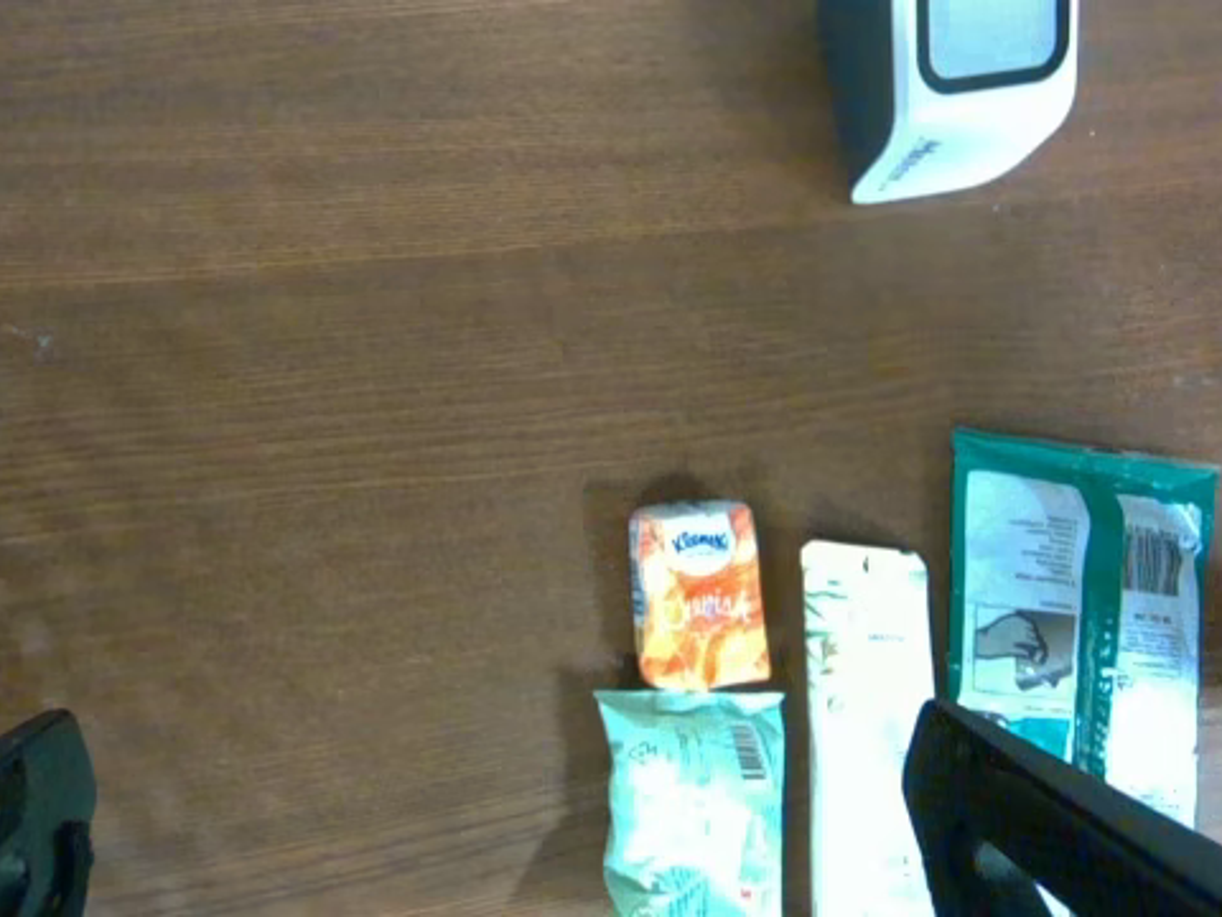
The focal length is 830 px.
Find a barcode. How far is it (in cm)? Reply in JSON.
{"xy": [1149, 546], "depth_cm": 39.4}
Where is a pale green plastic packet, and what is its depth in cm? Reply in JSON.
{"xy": [696, 742], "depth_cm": 34.4}
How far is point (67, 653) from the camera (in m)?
0.34
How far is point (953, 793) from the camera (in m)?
0.09
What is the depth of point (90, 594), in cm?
34.5
